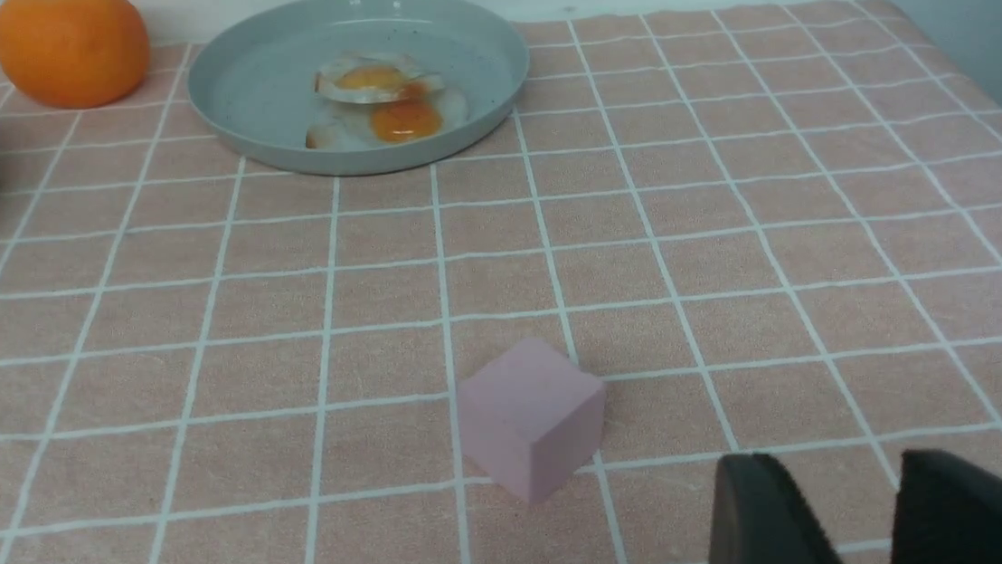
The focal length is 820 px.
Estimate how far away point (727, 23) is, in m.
0.525
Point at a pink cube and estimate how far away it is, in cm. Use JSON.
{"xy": [530, 415], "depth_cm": 25.2}
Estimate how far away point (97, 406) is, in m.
0.304
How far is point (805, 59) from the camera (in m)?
0.487
